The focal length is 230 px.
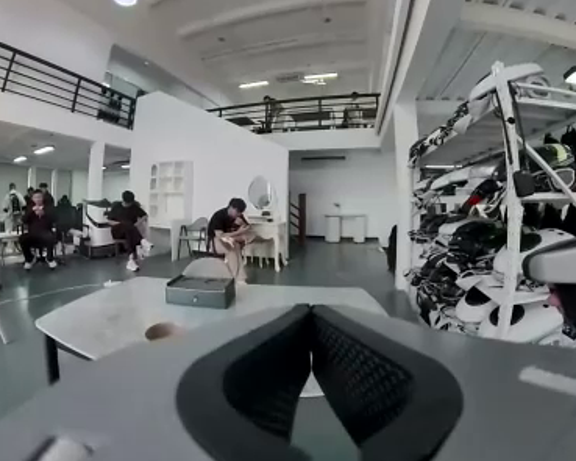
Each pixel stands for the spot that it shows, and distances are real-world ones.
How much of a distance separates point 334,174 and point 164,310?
5425 millimetres

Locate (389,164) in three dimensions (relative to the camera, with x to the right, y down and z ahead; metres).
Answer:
(2.500, -1.576, 5.306)

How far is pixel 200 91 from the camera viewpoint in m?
7.081

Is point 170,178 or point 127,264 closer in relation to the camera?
point 127,264

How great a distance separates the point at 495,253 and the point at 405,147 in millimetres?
1972

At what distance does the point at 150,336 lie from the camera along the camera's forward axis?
59.8cm

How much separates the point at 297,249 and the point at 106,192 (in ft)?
19.933

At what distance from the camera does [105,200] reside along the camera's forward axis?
3945 mm

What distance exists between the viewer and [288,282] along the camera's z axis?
339.5 centimetres

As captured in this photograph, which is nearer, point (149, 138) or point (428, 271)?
point (428, 271)

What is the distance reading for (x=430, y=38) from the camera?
3.996 ft

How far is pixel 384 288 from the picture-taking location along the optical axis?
3.082 meters

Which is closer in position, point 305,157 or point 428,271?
point 428,271

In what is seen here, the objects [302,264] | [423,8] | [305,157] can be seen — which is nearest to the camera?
[423,8]

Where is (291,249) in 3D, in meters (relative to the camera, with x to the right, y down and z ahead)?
(0.068, 0.433, 5.448)

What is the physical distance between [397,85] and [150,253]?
17.065 feet

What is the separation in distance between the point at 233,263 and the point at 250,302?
219.1 cm

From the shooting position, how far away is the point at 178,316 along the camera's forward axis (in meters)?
0.812

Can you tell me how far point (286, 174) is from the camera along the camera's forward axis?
4.110 m

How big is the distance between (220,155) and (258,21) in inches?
171.19

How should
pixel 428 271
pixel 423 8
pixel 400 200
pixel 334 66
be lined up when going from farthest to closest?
pixel 334 66, pixel 400 200, pixel 428 271, pixel 423 8

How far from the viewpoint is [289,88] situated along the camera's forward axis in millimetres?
7912

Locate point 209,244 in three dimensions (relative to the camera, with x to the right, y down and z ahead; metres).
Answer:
(-1.137, 0.220, 3.416)
